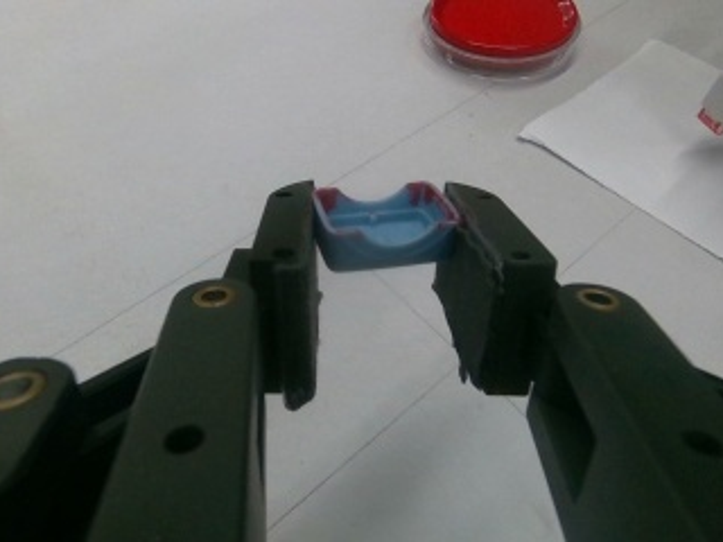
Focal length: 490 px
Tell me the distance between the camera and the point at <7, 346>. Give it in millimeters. approx. 164 millimetres
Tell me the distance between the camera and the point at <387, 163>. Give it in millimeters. approx. 214 millimetres
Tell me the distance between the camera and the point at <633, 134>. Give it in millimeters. approx. 222 millimetres
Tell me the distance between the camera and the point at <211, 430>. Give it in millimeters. approx. 54 millimetres
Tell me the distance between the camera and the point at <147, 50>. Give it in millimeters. approx. 268 millimetres
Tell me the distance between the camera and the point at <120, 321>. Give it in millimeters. approx. 170 millimetres
